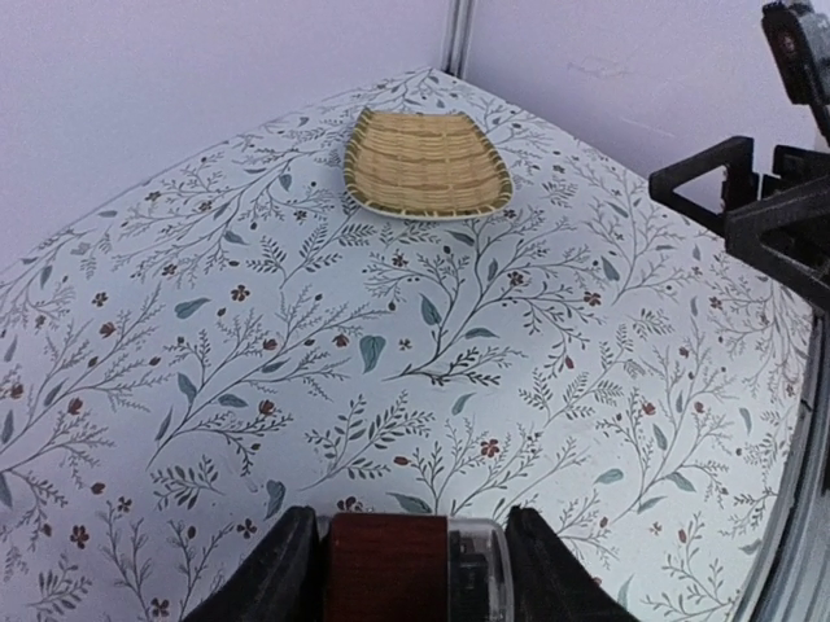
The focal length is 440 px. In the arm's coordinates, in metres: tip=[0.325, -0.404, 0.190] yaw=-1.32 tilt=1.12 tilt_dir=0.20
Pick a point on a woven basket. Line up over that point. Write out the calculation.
Woven basket: pixel (431, 167)
Spot straight below the gripper: (412, 529)
Offset right in the picture: about 0.039 m
Offset up in the picture: about 0.396 m
Picture right, in the arm's axes = (cos(yaw), sin(yaw)) = (cos(-1.32), sin(-1.32)) = (0.248, -0.969)
Picture up, in the arm's axes = (-sin(yaw), cos(yaw)) = (0.969, 0.248)
Move = offset right * picture right + offset up * picture up = 0.039 * (0.248, -0.969) + 0.396 * (0.969, 0.248) = (0.393, 0.060) m
Goal = tip + move = (0.325, -0.404) + (0.393, 0.060) = (0.718, -0.344) m
Length of the move = sqrt(0.393^2 + 0.060^2) = 0.398 m
Lined up before moving (within 0.02 m)? 0.398 >= 0.02, so no
